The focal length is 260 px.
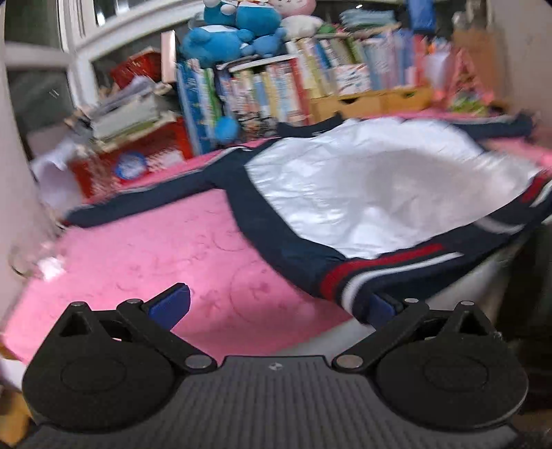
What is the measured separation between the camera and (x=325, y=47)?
2.170 feet

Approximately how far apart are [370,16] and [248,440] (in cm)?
110.6

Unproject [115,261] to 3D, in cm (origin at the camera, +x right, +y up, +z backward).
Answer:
(-25.7, -6.0, -35.5)

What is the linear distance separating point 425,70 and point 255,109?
2.084 feet

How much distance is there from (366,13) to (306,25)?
30.3 cm

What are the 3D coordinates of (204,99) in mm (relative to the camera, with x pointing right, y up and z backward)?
(-191, 328, -613)

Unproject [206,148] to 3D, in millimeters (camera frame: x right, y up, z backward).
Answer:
(-190, 205, -668)

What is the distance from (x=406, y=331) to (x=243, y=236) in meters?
0.287

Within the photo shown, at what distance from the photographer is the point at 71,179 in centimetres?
52.3

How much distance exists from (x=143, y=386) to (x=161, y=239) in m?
0.370

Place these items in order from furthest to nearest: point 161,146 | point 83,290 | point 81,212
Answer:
point 161,146 → point 81,212 → point 83,290

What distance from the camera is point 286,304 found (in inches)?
9.09

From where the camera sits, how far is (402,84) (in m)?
0.713

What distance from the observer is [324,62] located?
2.241 feet

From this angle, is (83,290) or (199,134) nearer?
(83,290)

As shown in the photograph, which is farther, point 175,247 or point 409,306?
point 175,247

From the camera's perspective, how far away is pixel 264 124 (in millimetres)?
708

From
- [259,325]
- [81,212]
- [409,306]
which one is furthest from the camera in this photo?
[81,212]

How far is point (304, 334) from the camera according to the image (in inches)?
7.81

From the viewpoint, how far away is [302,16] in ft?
2.038

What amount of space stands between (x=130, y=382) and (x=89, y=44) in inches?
40.65

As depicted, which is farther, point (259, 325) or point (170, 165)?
point (170, 165)

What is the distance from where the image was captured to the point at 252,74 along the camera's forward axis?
0.636 metres
